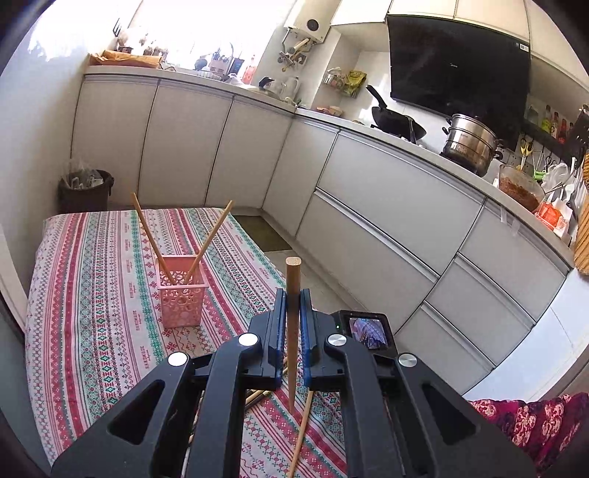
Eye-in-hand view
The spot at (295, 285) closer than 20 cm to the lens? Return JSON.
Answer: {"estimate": true}
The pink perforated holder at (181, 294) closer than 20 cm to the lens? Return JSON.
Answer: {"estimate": false}
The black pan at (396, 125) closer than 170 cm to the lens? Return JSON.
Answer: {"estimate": true}
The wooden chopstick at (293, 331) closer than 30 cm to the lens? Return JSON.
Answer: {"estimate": true}
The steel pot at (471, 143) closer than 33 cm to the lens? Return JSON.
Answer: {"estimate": false}
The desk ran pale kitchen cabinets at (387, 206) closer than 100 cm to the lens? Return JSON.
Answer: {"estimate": true}
